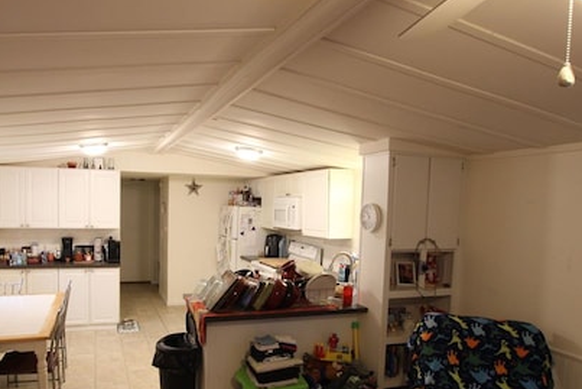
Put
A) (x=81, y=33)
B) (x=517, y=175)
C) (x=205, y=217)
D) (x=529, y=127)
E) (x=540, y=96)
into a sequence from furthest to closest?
(x=205, y=217), (x=517, y=175), (x=529, y=127), (x=540, y=96), (x=81, y=33)

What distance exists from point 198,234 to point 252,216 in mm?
1110

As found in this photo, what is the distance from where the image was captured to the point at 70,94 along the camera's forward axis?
2.28 m

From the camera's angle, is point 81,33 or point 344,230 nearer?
point 81,33

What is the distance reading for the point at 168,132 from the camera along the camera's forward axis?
4.30 m

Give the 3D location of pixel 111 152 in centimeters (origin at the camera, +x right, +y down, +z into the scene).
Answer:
(-241, -56, 546)

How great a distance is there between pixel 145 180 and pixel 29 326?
516 centimetres

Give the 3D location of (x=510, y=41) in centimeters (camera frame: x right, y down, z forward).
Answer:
(79, -55, 177)

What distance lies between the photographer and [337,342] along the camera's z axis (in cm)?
339

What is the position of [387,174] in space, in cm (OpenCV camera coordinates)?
(70, -14, 336)

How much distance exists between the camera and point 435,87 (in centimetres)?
227

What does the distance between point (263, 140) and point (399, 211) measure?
1410 mm

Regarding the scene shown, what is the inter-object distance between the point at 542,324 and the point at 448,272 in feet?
2.53

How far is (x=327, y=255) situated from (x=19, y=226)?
12.8ft

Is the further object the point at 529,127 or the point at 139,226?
the point at 139,226

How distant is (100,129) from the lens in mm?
3522

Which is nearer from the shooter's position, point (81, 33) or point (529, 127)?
point (81, 33)

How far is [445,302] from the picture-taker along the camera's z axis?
3750 mm

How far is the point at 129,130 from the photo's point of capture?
12.6 feet

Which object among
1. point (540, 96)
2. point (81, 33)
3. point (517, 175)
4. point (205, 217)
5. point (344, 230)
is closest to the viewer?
point (81, 33)

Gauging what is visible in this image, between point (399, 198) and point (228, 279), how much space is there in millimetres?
1441

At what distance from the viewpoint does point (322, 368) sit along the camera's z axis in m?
3.24

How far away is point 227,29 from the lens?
175 centimetres
